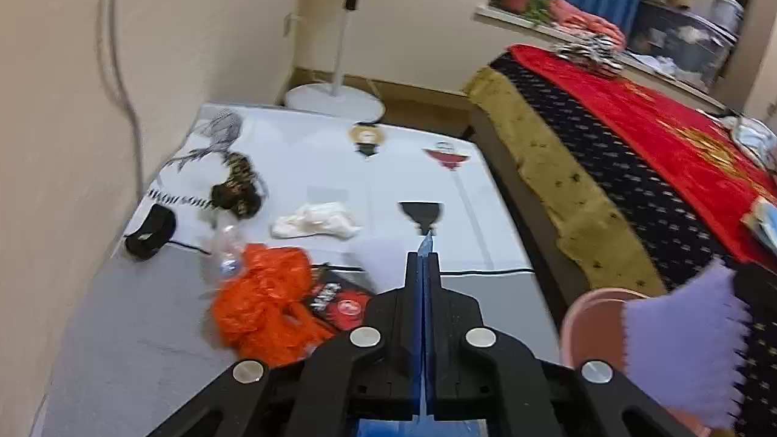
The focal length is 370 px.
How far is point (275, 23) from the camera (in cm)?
100.1
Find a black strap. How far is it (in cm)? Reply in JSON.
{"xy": [151, 231], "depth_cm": 29.6}
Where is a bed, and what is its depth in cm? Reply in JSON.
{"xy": [636, 161], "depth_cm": 56.9}
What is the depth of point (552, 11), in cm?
189.2
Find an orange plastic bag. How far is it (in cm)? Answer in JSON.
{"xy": [259, 308], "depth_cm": 25.6}
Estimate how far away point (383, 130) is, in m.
0.62
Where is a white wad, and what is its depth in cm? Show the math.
Location: (318, 222)
Opposite edges: (276, 220), (353, 221)
Apparent size = sqrt((353 - 276)**2 + (221 - 220)**2) = 77 px
Physical size ~ 8.7 cm
Depth = focal length * physical size / apparent size = 370 * 8.7 / 77 = 41.8 cm
